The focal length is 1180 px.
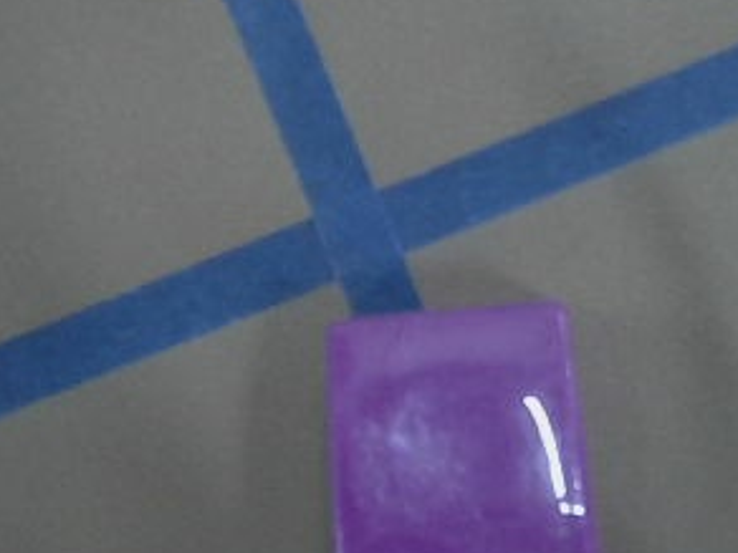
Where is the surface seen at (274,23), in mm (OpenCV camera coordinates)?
(-14, -37, 173)

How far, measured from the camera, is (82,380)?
0.174 meters

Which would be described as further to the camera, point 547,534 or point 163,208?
point 163,208

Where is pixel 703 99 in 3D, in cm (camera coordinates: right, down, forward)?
(4.8, -2.6, 16.7)

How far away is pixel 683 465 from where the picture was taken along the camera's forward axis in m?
0.166

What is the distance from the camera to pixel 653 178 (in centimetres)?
16.8

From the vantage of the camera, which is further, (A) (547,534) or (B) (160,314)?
(B) (160,314)

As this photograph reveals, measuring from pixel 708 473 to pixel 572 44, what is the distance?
0.065 metres

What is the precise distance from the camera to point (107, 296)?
17.5 centimetres

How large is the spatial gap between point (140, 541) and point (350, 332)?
5.1 centimetres

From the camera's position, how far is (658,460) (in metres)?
0.167

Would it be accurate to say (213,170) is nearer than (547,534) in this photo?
No

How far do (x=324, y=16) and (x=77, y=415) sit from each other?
0.226 feet

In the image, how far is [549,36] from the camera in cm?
17.0

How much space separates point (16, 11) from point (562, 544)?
0.111m

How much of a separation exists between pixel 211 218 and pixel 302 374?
27mm

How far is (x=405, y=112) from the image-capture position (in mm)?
172

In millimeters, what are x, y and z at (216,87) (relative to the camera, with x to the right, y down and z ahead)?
(-22, -28, 174)

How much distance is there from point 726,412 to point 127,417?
8.6 centimetres

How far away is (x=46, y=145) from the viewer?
0.578ft

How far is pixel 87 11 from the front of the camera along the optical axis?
17.6 centimetres
